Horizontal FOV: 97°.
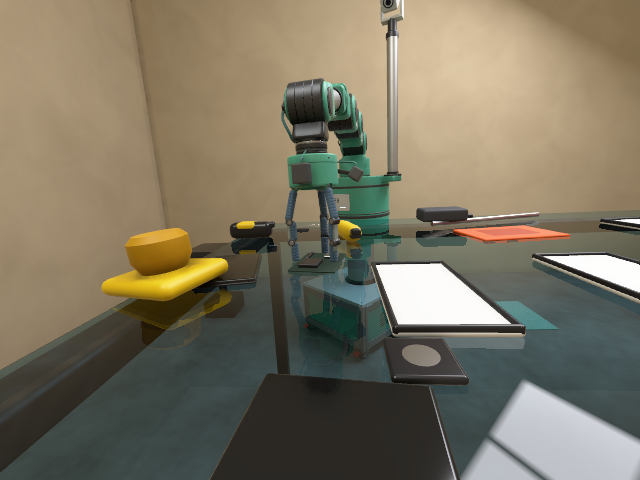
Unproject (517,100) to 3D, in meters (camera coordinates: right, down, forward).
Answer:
(1.670, -1.179, 2.386)

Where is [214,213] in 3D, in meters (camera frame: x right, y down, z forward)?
(-1.035, -0.260, 2.768)

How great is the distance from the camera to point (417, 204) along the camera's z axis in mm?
2617

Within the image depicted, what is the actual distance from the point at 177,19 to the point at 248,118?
99.8cm

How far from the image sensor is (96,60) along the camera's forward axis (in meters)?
2.073

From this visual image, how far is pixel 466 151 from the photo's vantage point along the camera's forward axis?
2495 millimetres

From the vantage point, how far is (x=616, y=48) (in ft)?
7.423

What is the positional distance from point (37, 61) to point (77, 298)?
1455 mm

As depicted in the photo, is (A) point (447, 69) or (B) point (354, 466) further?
(A) point (447, 69)

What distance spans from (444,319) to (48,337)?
7.466 ft

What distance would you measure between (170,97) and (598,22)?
3.611 m

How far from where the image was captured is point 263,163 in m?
2.638

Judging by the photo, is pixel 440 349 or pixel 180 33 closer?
pixel 440 349

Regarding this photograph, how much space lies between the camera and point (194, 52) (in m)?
2.484

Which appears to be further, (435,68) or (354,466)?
(435,68)

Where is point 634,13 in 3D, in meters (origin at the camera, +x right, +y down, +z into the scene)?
(2.460, -1.771, 2.207)

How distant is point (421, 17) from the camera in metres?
2.312

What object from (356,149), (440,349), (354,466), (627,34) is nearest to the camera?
(354,466)

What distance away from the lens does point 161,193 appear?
276.4 cm

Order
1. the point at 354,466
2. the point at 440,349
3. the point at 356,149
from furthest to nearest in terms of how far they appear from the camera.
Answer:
the point at 356,149
the point at 440,349
the point at 354,466

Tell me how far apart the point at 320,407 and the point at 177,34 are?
126.67 inches

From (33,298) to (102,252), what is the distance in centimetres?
53.0

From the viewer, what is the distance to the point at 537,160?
2470mm
